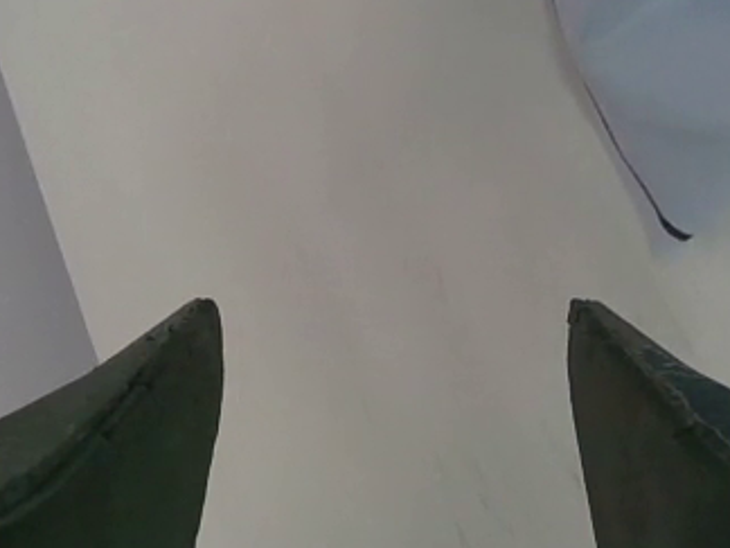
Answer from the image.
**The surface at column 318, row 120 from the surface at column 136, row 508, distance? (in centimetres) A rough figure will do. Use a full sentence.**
Going straight from the surface at column 318, row 120 to the surface at column 136, row 508 covers 18 centimetres.

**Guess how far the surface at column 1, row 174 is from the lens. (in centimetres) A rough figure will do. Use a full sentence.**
The camera sees the surface at column 1, row 174 at a depth of 52 centimetres.

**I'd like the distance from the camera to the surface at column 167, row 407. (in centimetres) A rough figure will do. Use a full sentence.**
The estimated depth of the surface at column 167, row 407 from the camera is 12 centimetres.

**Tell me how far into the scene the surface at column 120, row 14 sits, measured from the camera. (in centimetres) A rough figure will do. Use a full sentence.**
The range from the camera to the surface at column 120, row 14 is 35 centimetres.

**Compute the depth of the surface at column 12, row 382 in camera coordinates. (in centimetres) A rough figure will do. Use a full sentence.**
Relative to the camera, the surface at column 12, row 382 sits at a depth of 47 centimetres.

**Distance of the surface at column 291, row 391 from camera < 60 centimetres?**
Yep.

